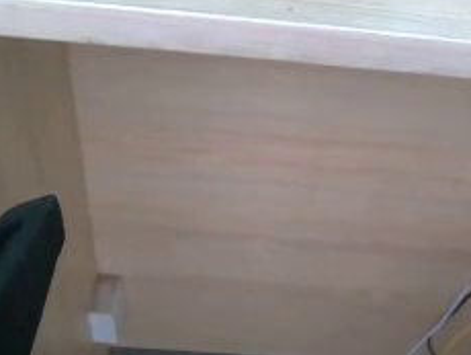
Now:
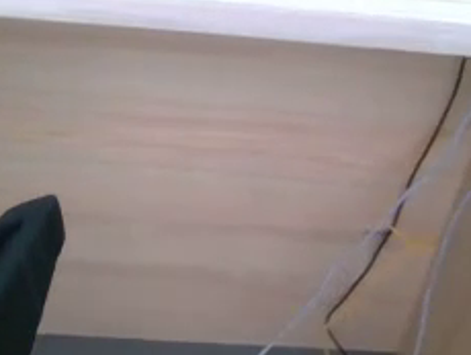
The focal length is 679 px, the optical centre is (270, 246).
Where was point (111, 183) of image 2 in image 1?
[236, 201]
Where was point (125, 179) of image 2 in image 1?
[251, 197]
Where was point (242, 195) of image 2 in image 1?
[366, 215]
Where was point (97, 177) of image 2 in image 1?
[222, 195]
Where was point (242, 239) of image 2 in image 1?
[358, 257]
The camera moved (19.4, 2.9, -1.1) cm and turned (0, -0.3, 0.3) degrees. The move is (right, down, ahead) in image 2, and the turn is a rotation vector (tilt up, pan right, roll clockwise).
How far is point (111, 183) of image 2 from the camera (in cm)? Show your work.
Same point in image 1: (236, 201)
Lens distortion: small
Corrected for the turn = (236, 201) rotated by (0, 0.3, -0.3) degrees = (239, 201)
Shift in x = 239 - 111 = 128 px
Pixels from centre = 239 - 270 = -31 px
Depth = (focal length × move right - pixels from centre × move ahead) / shift = (679 × 19.4 - (-31) × (-1.1)) / 128 = (13172.6 - 34.1) / 128 = 13138.5 / 128 = 102.6 cm
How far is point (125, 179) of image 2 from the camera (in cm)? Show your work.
Same point in image 1: (251, 197)
Lens distortion: small
Corrected for the turn = (251, 197) rotated by (0, 0.3, -0.3) degrees = (254, 197)
Shift in x = 254 - 125 = 129 px
Pixels from centre = 254 - 270 = -16 px
Depth = (focal length × move right - pixels from centre × move ahead) / shift = (679 × 19.4 - (-16) × (-1.1)) / 129 = (13172.6 - 17.6) / 129 = 13155 / 129 = 102.0 cm
